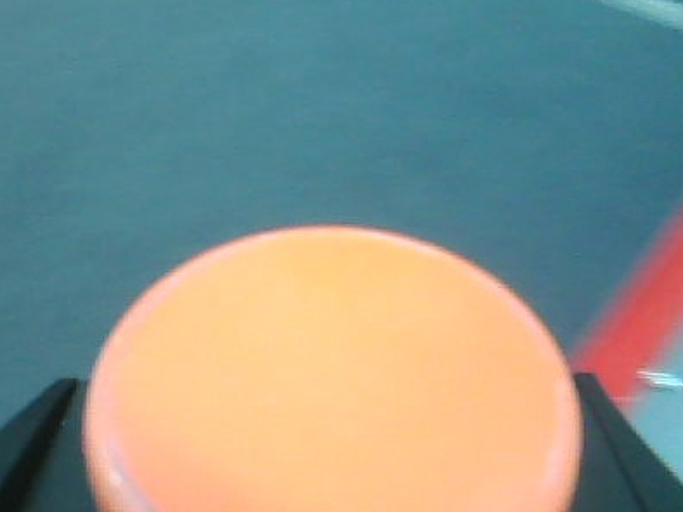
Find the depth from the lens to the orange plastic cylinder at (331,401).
approx. 8.3 cm

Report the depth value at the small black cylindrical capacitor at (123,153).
no small black cylindrical capacitor in view

